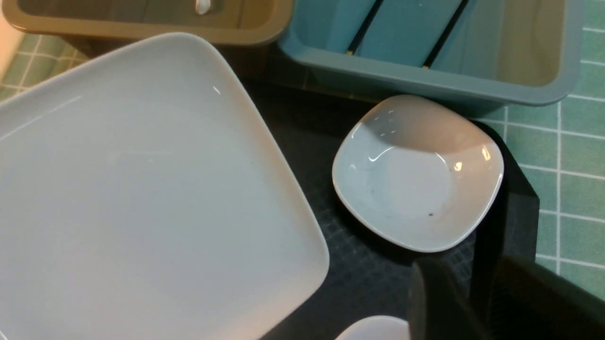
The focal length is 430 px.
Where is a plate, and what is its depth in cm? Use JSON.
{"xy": [419, 165], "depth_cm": 37.8}
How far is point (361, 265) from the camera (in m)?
0.352
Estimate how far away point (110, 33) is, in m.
0.326
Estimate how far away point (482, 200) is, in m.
0.339
